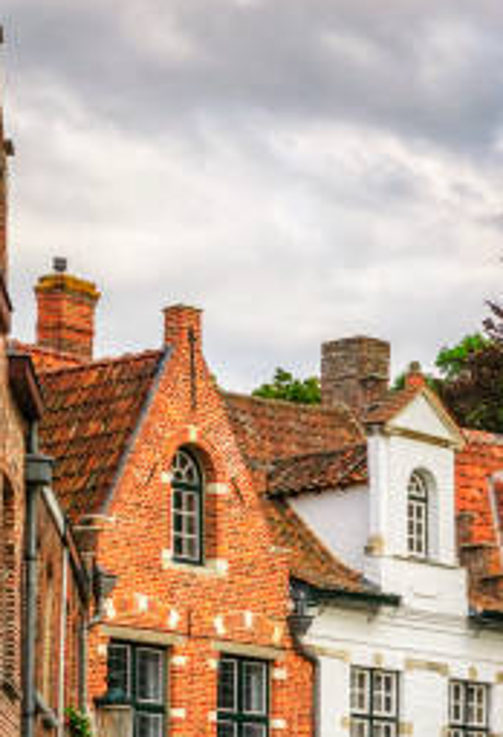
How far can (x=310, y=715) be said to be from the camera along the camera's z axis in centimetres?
3379

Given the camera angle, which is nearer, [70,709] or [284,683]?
[70,709]

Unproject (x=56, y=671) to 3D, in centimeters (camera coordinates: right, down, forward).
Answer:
(-200, 311, 2603)

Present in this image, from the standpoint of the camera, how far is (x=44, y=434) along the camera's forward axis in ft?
107

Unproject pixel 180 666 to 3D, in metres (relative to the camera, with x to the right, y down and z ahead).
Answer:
(-0.89, 3.74, 31.86)

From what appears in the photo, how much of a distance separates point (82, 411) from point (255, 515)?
2757 mm

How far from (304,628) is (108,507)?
161 inches

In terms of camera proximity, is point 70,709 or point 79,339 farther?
point 79,339

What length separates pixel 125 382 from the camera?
3245 cm

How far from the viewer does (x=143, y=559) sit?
31.3 metres

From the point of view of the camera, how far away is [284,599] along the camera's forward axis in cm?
3364

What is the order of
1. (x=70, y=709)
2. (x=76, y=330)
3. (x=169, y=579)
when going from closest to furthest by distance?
(x=70, y=709), (x=169, y=579), (x=76, y=330)

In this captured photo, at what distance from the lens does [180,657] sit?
31849 millimetres

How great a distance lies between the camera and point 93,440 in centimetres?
3183

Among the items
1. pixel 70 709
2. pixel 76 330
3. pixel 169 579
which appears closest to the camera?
pixel 70 709

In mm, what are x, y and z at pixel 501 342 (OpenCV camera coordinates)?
(4247, -441, 43272)

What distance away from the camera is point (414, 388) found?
119 feet

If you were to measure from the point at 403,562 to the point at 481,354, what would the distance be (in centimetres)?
860

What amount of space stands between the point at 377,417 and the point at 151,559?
209 inches

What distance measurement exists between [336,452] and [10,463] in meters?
16.3

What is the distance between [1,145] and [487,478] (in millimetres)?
19992

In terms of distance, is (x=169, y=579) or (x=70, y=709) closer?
(x=70, y=709)

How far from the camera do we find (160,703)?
31561 millimetres
